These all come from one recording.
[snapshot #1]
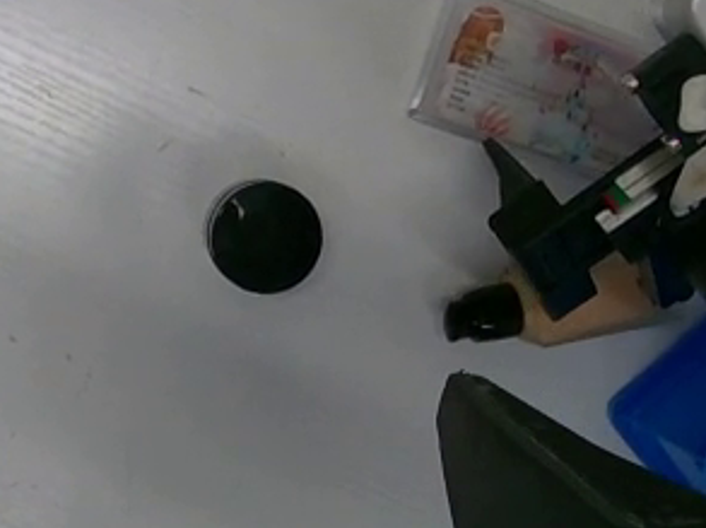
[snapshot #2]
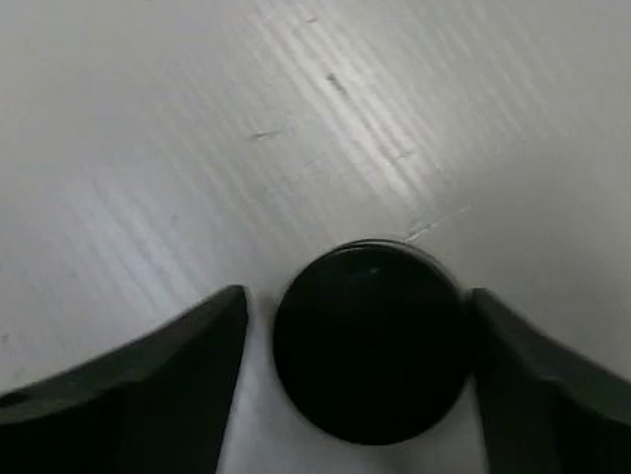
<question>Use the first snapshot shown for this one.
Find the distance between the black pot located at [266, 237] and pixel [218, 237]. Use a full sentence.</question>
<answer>Taking depth into account, the black pot located at [266, 237] and pixel [218, 237] are 1.9 cm apart.</answer>
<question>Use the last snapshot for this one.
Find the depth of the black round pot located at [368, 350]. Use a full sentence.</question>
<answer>The camera is separated from the black round pot located at [368, 350] by 14.4 cm.</answer>
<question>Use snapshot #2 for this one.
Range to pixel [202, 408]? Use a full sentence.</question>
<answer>The estimated depth of pixel [202, 408] from the camera is 11.7 cm.</answer>
